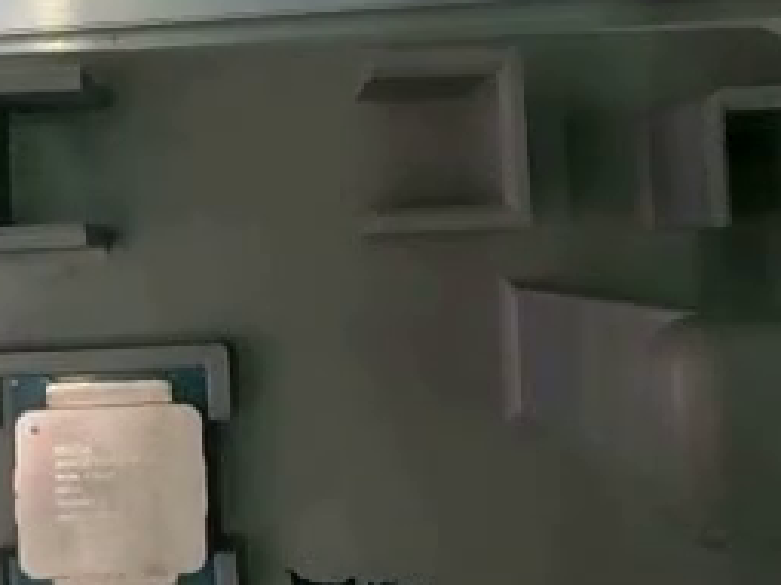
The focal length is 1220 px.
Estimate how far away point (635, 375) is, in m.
0.179
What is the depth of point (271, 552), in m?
0.289
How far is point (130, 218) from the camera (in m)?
0.292
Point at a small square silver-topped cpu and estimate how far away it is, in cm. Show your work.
Pixel: (111, 479)
Endpoints: (16, 502), (206, 502)
Size in the image = 206 - 16 = 190 px
Physical size ≈ 4.3 cm
Distance = focal length * physical size / size in the image = 1220 * 4.3 / 190 = 27.6 cm
